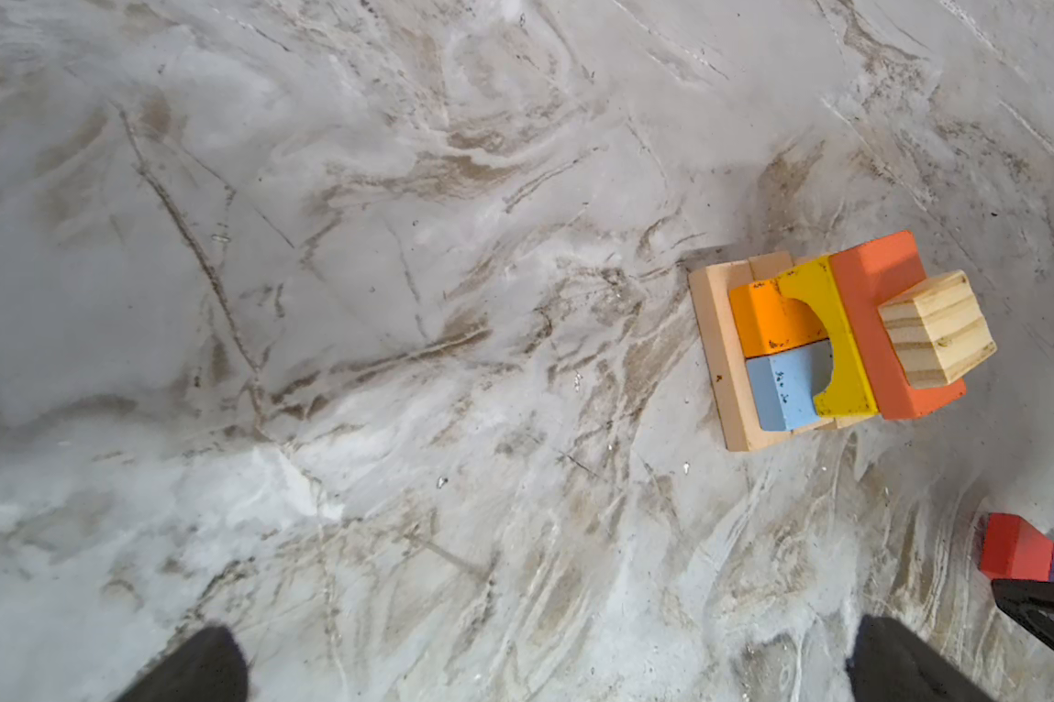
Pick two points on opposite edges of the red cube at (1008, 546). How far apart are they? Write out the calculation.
True span ~ 3.6 cm
Opposite edges: (983, 543), (1052, 553)
Apparent span = sqrt((1052 - 983)**2 + (553 - 543)**2) = 70 px
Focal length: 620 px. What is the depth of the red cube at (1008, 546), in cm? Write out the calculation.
Distance = focal length * true span / apparent span = 620 * 3.6 / 70 = 31.9 cm
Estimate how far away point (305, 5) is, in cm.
23.3
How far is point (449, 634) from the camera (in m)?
0.213
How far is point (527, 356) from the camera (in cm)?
24.3
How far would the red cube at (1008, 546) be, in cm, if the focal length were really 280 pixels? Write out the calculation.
Distance = focal length * true span / apparent span = 280 * 3.6 / 70 = 14.4 cm
